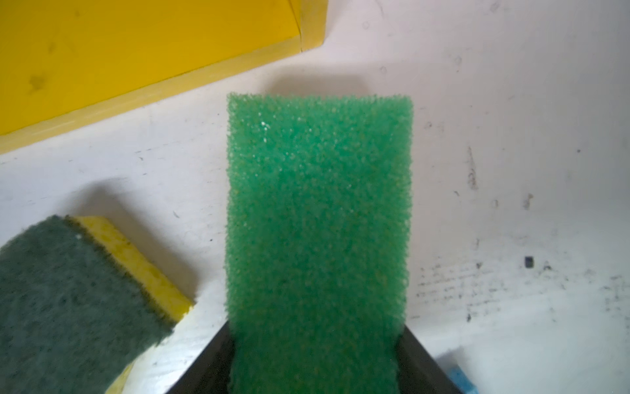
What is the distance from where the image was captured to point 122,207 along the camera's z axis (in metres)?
0.108

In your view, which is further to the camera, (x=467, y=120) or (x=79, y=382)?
(x=467, y=120)

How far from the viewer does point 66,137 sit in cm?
10.8

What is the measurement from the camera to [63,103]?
98mm

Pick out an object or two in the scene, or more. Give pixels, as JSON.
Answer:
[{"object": "green-topped sponge", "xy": [319, 222]}]

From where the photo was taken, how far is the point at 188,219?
11.0 cm

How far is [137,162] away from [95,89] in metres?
0.032

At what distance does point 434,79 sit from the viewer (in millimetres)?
115

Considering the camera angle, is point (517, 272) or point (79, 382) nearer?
point (79, 382)

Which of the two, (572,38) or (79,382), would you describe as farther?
(572,38)

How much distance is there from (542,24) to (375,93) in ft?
0.318

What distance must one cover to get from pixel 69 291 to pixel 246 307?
0.074 metres

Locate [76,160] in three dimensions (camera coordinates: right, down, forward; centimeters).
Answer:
(-11.6, -1.5, 10.8)

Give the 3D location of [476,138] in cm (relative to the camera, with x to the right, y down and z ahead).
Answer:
(8.4, -2.7, 11.5)

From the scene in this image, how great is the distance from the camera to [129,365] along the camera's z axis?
0.290ft

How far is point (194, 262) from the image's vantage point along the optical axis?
4.33 inches

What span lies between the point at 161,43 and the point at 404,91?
0.117m

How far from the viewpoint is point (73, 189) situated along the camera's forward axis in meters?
0.108
